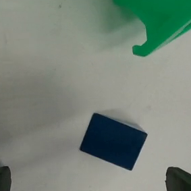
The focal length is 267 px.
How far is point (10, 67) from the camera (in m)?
0.13
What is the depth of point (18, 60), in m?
0.13
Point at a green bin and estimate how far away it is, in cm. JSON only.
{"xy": [176, 3], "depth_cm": 11.5}
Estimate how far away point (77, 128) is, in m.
0.17
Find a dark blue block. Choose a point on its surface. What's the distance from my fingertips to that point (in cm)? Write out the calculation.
Where the fingertips would meet: pixel (91, 166), depth ≈ 14.9 cm
Dark blue block: pixel (113, 141), depth ≈ 18.3 cm
Forward = object depth - fingertip depth = 18.3 - 14.9 = 3.4 cm
Right of the fingertips ≈ 1.5 cm
Down from the fingertips ≈ -1.3 cm
Distance = √(forward² + right² + down²) = √(3.4² + 1.5² + (-1.3)²) = 3.9 cm
